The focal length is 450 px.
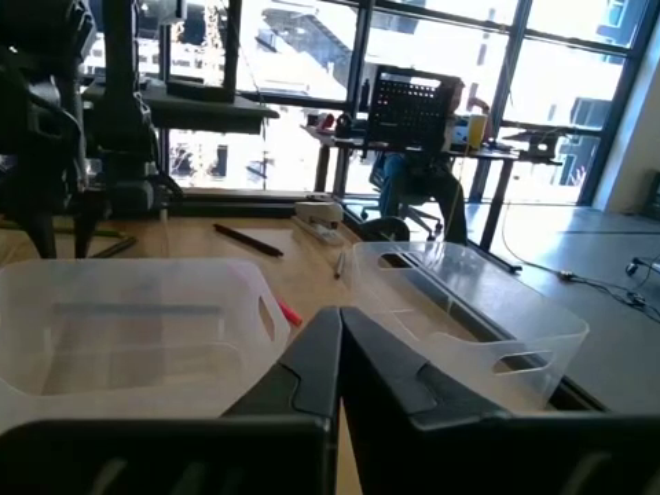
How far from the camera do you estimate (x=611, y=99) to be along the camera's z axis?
16.203 ft

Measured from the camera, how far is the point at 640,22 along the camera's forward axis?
15.289ft

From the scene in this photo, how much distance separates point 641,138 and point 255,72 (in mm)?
4160

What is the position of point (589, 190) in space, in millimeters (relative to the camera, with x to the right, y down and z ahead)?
(2954, -653, 5287)

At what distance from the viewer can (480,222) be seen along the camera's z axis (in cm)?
380.4

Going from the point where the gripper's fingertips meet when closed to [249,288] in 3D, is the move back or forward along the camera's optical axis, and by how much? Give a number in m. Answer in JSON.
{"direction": "forward", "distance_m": 0.312}

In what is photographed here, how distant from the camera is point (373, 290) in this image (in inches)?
20.39

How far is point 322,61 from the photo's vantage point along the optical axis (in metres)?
3.760

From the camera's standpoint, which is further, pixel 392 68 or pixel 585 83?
pixel 585 83

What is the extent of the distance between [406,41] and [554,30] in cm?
158.3

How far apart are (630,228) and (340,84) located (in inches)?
133.24

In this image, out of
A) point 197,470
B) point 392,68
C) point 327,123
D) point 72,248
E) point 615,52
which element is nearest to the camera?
point 197,470

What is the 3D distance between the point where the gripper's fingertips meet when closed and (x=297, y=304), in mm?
398

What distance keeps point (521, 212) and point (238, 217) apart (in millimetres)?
4584

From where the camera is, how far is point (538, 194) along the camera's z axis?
5.095 meters

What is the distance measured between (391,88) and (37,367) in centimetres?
244.4

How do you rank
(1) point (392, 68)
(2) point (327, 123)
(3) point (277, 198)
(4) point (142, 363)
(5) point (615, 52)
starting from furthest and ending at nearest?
(5) point (615, 52)
(2) point (327, 123)
(1) point (392, 68)
(3) point (277, 198)
(4) point (142, 363)

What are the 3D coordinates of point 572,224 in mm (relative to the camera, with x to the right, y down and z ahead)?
(2421, -227, 4621)

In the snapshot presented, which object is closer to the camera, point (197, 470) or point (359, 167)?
point (197, 470)

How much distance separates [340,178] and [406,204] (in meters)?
0.623

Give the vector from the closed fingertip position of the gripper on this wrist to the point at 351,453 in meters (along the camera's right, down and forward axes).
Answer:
(0.011, 0.125, 0.203)

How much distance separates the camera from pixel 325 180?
2996 mm

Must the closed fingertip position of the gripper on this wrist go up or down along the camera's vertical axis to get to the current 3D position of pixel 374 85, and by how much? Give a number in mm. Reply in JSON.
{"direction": "up", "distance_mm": 900}

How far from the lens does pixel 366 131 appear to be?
2565 mm

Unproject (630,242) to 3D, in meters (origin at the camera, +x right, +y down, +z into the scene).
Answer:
(2.775, -0.044, 4.298)

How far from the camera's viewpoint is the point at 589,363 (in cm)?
219.4

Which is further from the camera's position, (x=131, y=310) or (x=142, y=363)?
(x=131, y=310)
